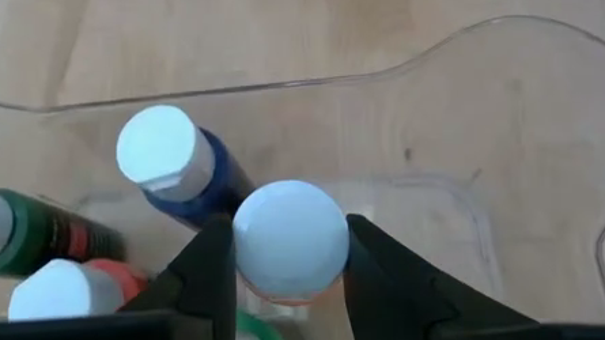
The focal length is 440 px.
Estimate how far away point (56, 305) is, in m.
0.124
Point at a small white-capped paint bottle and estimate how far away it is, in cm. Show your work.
Location: (290, 218)
Edge pixels: (290, 181), (290, 303)
Size in the image = 303 − 181 = 122 px
True size ≈ 2.6 cm
Distance from the camera = focal length × true size / size in the image = 440 × 2.6 / 122 = 9.4 cm
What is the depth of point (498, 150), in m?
0.205
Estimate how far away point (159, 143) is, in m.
0.128
